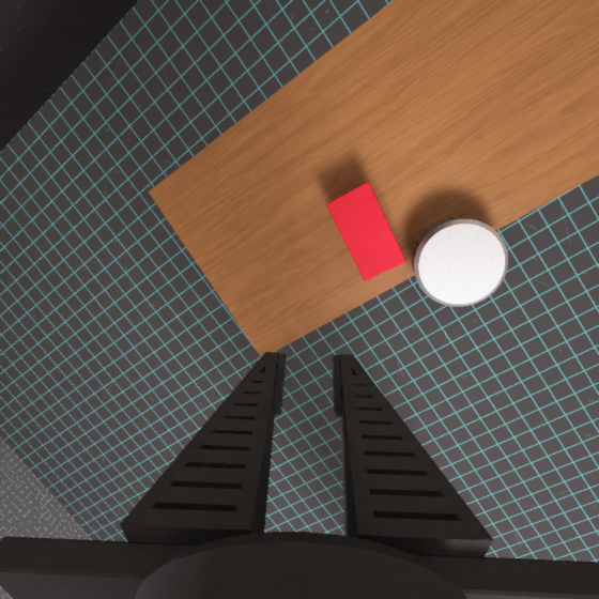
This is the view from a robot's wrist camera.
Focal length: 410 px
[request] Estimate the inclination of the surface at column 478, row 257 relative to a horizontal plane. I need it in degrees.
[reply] about 0°
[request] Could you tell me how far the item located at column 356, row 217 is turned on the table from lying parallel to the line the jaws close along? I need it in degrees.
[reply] about 61°
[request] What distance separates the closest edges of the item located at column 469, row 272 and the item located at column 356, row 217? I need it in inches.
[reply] about 0.3 inches
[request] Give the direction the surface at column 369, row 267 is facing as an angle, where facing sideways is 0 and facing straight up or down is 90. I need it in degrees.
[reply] about 90°
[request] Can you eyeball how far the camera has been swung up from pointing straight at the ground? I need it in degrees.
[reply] about 20°
